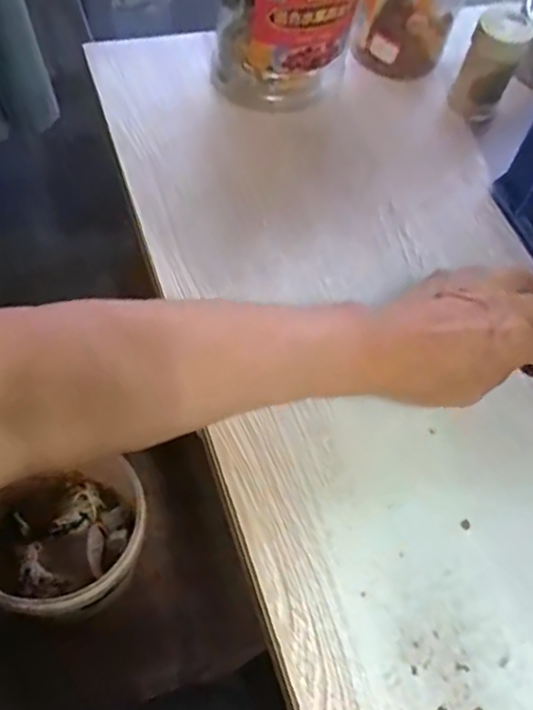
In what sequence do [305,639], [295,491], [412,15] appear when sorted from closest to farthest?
[305,639] < [295,491] < [412,15]

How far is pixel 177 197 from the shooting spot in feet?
1.708

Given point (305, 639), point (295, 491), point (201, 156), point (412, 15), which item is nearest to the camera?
point (305, 639)

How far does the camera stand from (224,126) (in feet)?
1.850

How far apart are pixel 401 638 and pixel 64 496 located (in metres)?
0.829

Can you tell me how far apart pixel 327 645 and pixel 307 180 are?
1.180 feet

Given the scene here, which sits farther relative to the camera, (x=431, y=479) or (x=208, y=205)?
(x=208, y=205)

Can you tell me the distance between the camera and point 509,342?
0.400 meters

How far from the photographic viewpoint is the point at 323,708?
1.087 ft

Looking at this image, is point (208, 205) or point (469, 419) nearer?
point (469, 419)

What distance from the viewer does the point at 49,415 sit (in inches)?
11.79

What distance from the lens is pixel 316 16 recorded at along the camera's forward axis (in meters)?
0.521

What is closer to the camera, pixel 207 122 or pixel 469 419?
pixel 469 419

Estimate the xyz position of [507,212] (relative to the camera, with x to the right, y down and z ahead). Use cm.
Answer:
(19.5, -11.3, 55.0)

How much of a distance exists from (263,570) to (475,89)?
17.66 inches

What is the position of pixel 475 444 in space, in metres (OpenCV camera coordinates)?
(0.139, 0.061, 0.432)

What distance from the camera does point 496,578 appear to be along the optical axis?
1.257ft

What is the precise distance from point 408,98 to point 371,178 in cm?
11.8

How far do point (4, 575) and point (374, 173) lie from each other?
32.92 inches

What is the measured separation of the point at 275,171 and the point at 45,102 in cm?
33.3

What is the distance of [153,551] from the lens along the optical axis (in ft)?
3.545

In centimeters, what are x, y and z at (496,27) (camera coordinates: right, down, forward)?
(18.3, -25.8, 55.9)

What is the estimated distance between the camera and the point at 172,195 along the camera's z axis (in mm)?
521
